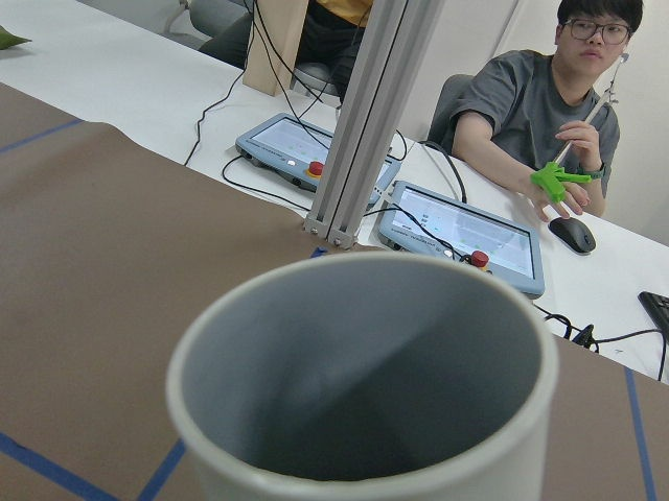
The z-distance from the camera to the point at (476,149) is 122.0 cm.
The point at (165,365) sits 41.9 cm from the camera.
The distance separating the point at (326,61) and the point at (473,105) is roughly 53.2 cm.
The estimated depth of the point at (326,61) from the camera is 156.2 cm.
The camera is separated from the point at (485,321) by 12.5 cm.
